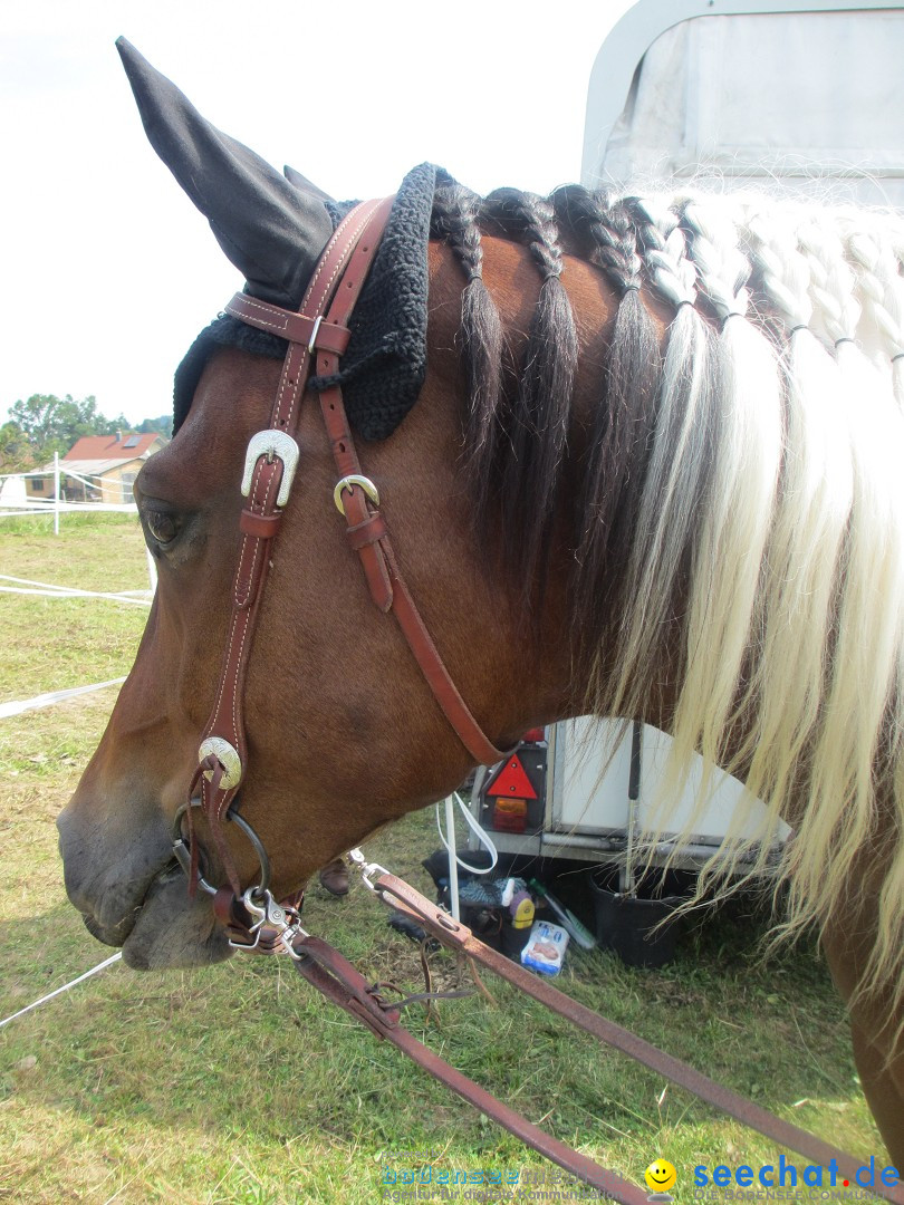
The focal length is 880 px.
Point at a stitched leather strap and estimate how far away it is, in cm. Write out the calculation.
Position in the image: (267, 510)
Edge pixels: (232, 890), (358, 206)
Size in pixels = √((358 − 232)² + (890 − 206)²) = 696 px
True size ≈ 52.8 cm
Distance = focal length × true size / size in pixels = 880 × 52.8 / 696 = 66.8 cm
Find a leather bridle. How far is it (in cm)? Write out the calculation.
Position in the image: (267, 520)
Edge pixels: (261, 886), (363, 201)
Size in pixels = √((363 − 261)² + (886 − 201)²) = 693 px
True size ≈ 52.1 cm
Distance = focal length × true size / size in pixels = 880 × 52.1 / 693 = 66.2 cm
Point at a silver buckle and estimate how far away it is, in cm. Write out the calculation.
Position in the image: (271, 450)
Edge pixels: (271, 427), (277, 505)
Size in pixels = √((277 − 271)² + (505 − 427)²) = 78 px
True size ≈ 5.8 cm
Distance = focal length × true size / size in pixels = 880 × 5.8 / 78 = 65.4 cm
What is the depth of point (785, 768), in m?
0.632
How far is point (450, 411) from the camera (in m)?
0.667
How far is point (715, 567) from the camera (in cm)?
61.8
